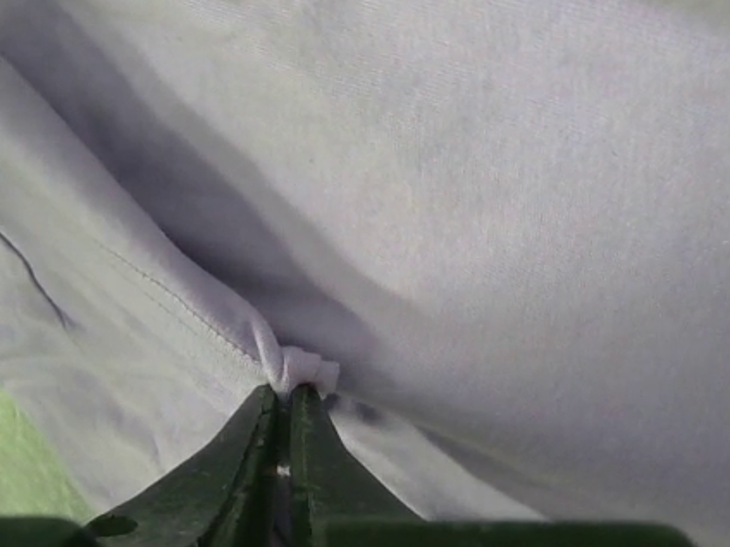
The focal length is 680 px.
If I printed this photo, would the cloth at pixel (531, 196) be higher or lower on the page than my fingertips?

higher

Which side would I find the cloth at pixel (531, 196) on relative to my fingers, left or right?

right

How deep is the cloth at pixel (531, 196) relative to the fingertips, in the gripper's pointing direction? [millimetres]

8 millimetres

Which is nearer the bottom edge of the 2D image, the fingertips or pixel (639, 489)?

pixel (639, 489)

